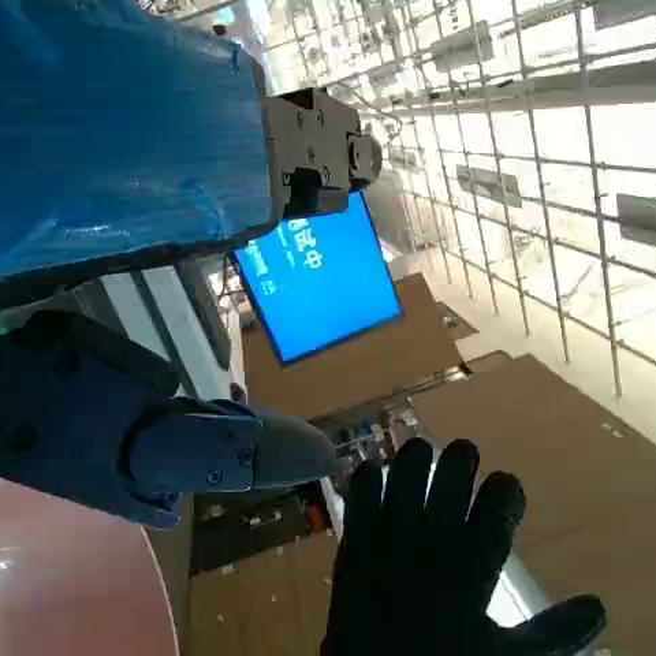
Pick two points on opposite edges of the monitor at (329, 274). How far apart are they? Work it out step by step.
True size: about 33.2 cm
Edges: (254, 305), (381, 254)
Size in pixels = sqrt((381 - 254)^2 + (305 - 254)^2) = 137 px
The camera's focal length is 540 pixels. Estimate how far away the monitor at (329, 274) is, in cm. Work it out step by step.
Distance from the camera = focal length * true size / size in pixels = 540 * 33.2 / 137 = 130.9 cm
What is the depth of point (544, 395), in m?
3.158
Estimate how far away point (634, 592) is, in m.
2.059
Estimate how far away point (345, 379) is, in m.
3.373
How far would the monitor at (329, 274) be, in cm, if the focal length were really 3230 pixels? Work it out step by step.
Distance from the camera = focal length * true size / size in pixels = 3230 * 33.2 / 137 = 782.7 cm
